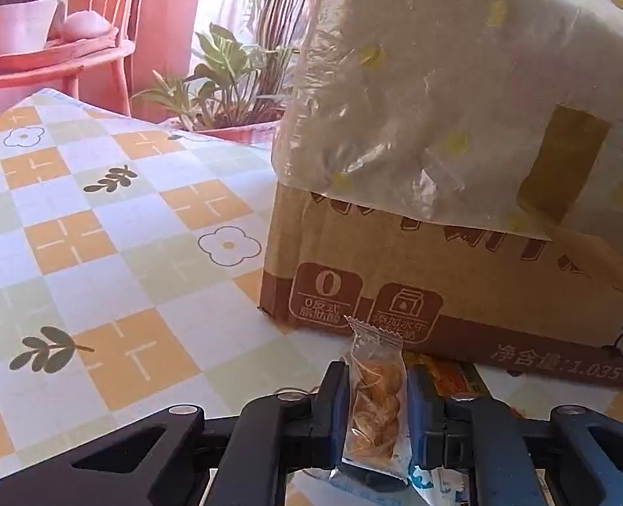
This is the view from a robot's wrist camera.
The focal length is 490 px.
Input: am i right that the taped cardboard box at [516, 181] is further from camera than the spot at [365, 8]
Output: Yep
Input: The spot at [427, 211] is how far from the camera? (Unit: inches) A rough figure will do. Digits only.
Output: 9
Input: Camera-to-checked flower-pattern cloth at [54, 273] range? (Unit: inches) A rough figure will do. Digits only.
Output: 11
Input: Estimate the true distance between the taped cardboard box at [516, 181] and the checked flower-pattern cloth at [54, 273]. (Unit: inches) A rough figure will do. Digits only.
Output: 11
